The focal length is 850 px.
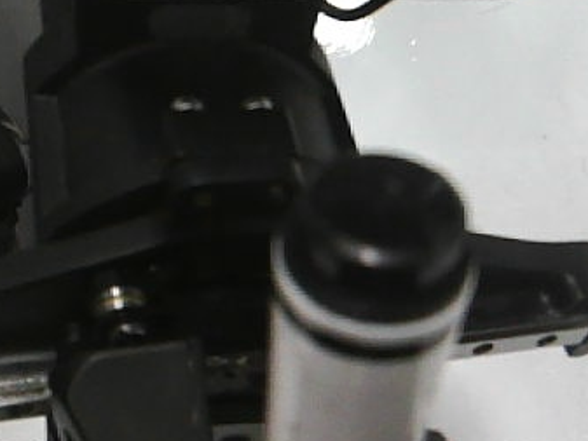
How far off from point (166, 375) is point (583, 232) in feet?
0.863

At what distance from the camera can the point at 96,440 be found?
126 millimetres

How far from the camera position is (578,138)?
14.97 inches

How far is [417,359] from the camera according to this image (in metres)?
0.076

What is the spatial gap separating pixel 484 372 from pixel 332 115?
0.669 ft

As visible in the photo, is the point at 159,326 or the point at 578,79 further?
the point at 578,79

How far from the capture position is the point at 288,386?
0.080 metres

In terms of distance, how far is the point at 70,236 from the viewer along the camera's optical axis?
15.2cm

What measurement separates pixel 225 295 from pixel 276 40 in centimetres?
6.0

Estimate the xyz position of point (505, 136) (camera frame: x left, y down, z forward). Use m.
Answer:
(-0.101, -0.040, 0.409)

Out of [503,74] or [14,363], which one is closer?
[14,363]

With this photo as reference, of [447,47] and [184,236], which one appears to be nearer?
[184,236]

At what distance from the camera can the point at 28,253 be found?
139mm

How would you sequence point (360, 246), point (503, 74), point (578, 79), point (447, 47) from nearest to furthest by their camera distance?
1. point (360, 246)
2. point (578, 79)
3. point (503, 74)
4. point (447, 47)

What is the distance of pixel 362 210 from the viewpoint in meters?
0.073

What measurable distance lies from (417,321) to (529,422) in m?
0.270

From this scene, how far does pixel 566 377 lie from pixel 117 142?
230 millimetres

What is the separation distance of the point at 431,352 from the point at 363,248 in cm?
1.3

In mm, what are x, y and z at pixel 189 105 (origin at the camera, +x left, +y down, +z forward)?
(18, -20, 153)

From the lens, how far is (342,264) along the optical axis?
7.1 centimetres

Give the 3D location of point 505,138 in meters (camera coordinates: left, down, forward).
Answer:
(-0.101, -0.039, 0.408)

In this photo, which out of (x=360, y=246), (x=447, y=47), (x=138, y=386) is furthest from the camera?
(x=447, y=47)

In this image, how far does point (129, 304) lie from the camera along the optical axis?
0.445 feet
